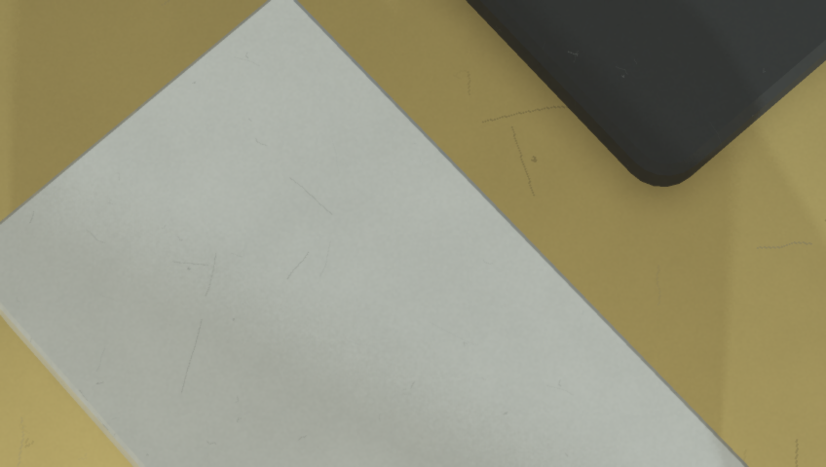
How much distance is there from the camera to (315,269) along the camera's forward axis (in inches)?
15.31

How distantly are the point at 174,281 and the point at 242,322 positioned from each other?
1.5 centimetres

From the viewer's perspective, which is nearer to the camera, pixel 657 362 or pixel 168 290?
pixel 168 290

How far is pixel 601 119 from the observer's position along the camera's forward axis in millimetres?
443

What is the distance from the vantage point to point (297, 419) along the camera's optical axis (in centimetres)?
38.0

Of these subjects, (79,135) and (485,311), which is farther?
(79,135)

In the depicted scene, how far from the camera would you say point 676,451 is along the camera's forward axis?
0.38 m

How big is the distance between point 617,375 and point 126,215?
99mm

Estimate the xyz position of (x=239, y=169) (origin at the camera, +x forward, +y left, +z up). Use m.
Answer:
(0.395, 0.034, 0.012)

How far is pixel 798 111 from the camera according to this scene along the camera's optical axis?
0.46m

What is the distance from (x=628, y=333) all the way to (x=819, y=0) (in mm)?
86

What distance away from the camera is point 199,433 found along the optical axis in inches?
14.95

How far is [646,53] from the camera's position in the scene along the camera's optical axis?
0.45 metres

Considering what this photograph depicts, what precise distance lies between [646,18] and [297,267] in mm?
109

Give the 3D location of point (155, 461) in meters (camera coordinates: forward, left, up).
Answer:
(0.378, 0.048, -0.042)

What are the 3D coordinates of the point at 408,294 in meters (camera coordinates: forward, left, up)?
(0.387, 0.001, -0.012)

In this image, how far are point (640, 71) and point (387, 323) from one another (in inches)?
3.80

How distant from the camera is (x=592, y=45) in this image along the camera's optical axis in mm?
447

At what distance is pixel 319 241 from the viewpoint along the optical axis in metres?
0.39

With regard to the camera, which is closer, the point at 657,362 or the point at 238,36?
the point at 238,36

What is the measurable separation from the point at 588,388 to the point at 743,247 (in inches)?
3.15
